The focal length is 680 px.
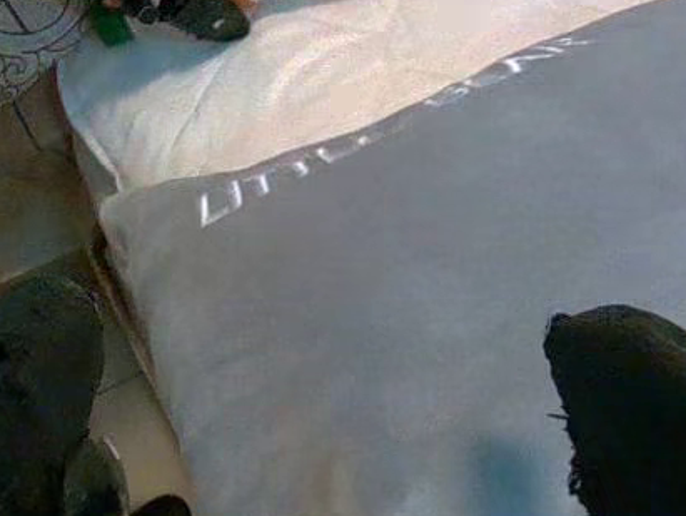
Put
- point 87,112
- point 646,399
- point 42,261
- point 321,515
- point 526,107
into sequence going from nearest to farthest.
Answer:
point 646,399, point 321,515, point 526,107, point 87,112, point 42,261

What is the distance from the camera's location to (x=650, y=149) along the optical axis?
21.4cm

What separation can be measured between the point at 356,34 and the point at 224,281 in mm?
255

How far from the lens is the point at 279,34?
1.425ft

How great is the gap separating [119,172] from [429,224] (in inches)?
10.83

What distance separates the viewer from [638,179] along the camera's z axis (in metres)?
0.208

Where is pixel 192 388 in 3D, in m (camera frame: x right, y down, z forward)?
(-0.049, 0.043, 0.220)

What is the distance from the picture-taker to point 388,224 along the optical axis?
0.219m

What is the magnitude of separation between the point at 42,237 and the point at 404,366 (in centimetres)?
83.8

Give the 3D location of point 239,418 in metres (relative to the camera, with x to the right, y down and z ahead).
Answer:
(-0.032, 0.049, 0.205)

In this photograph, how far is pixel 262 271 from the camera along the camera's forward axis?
8.91 inches

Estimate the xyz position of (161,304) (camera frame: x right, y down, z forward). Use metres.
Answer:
(-0.067, 0.017, 0.246)

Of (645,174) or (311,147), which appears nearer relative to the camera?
(645,174)

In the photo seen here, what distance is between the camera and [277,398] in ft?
0.658

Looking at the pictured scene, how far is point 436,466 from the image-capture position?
6.94 inches

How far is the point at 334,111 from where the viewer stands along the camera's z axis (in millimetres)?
399

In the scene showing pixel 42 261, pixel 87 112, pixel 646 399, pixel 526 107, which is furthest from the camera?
pixel 42 261

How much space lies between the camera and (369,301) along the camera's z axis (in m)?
0.204

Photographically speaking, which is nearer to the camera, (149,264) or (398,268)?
(398,268)

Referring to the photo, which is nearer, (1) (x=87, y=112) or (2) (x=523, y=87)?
(2) (x=523, y=87)

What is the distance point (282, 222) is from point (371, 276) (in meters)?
0.044

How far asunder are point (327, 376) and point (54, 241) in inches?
32.58

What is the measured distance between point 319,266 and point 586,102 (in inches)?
4.05
